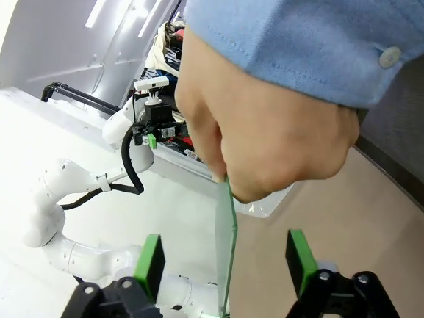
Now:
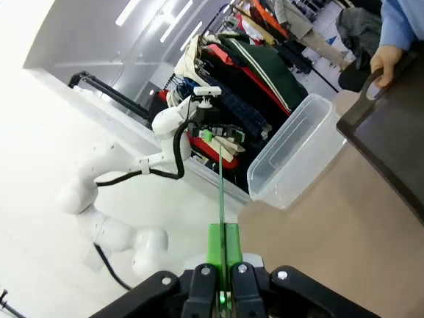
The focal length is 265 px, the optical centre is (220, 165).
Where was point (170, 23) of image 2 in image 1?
[146, 17]
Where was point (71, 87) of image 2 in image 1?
[45, 100]
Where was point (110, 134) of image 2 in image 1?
[88, 143]
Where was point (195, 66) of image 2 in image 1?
[166, 56]
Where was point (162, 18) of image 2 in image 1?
[135, 13]
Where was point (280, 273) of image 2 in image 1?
on the gripper
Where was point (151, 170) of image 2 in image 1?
[112, 186]
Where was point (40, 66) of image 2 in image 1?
[11, 85]
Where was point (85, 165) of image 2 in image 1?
[40, 192]
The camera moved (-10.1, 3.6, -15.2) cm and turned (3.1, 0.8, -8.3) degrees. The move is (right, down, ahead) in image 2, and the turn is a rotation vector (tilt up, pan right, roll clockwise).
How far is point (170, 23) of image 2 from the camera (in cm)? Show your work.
Match in image 1: (146, 17)
Lens distortion: too large to triangulate
Estimated depth ≈ 472.6 cm
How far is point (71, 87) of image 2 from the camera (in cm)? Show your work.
Match in image 1: (45, 100)
Lens distortion: too large to triangulate
Estimated depth ≈ 196.3 cm
